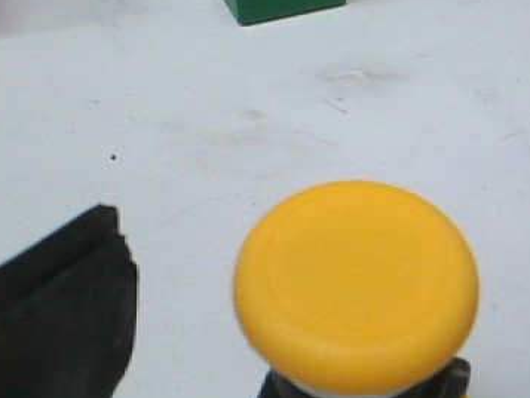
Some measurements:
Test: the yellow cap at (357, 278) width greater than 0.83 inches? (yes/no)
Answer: yes
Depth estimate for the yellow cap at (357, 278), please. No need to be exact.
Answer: about 4 inches
